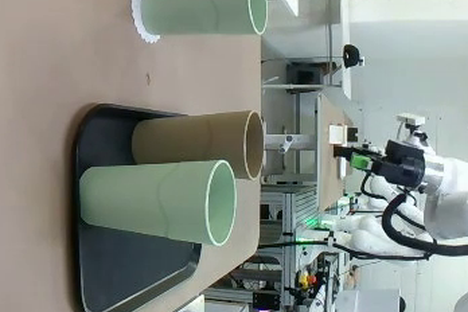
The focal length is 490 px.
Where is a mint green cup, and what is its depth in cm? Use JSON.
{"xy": [183, 202], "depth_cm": 43.6}
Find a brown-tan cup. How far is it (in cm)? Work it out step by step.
Location: (217, 136)
Endpoints: (132, 145), (262, 145)
Size in pixels = 262 - 132 = 130 px
True size ≈ 16.4 cm
Depth = focal length × true size / size in pixels = 490 × 16.4 / 130 = 61.8 cm
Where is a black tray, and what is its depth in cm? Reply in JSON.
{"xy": [127, 269], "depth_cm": 61.6}
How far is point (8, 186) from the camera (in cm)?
40.5
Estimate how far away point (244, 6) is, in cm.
58.1
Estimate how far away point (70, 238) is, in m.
0.499
